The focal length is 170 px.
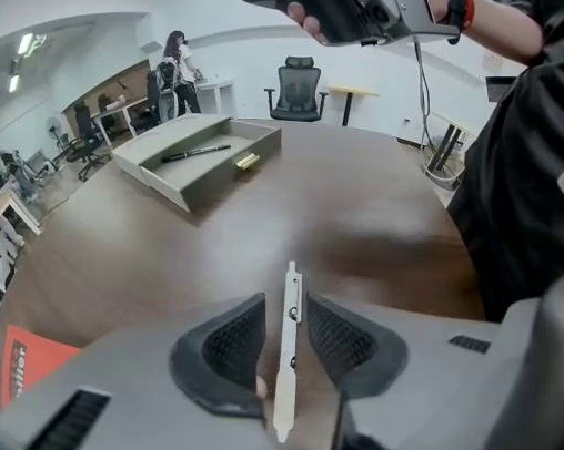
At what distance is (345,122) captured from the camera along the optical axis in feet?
6.518

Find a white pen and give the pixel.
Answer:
(284,387)

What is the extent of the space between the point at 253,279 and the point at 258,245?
39 mm

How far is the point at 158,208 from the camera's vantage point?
0.211m

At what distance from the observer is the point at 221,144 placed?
32.6 cm

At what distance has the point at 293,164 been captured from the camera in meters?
0.282

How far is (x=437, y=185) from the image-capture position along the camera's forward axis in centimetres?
158.5

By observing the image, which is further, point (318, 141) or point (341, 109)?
point (341, 109)

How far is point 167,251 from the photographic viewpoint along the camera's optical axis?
17.0 cm

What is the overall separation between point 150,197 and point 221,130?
234 millimetres

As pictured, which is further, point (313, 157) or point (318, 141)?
point (318, 141)

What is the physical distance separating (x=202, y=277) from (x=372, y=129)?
2950mm

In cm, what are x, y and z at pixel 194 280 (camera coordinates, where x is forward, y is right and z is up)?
(15.1, -8.5, -5.6)

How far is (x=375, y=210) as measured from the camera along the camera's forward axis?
0.700 ft

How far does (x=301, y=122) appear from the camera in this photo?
0.439 m

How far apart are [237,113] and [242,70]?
2.264 feet

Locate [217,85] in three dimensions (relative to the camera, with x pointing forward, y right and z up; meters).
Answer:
(1.655, -0.835, 1.763)
